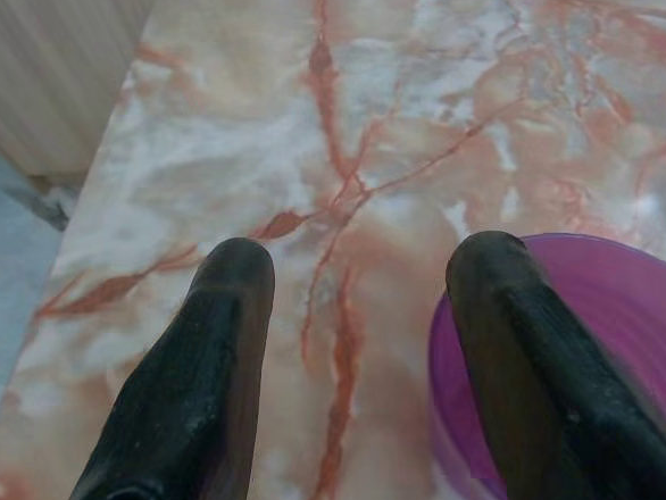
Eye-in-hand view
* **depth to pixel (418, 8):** 341 millimeters
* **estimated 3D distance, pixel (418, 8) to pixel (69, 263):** 293 millimeters
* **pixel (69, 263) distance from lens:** 236 millimeters
